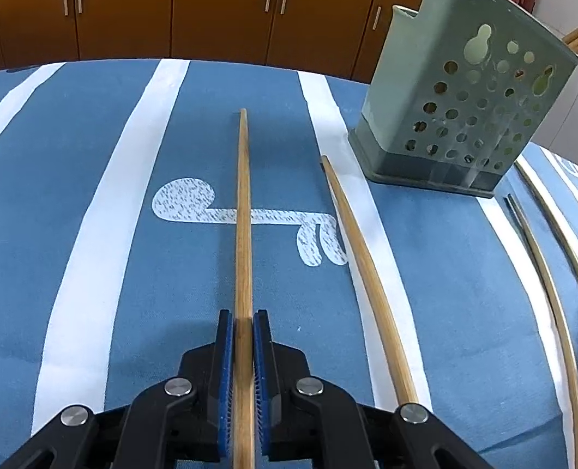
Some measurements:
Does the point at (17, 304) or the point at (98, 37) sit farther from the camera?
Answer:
point at (98, 37)
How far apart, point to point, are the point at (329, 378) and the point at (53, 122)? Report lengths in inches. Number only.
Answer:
9.2
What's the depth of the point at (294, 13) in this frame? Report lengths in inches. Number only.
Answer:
42.3
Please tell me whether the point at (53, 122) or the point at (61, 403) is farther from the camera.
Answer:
point at (53, 122)
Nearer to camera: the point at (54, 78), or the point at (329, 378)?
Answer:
point at (329, 378)
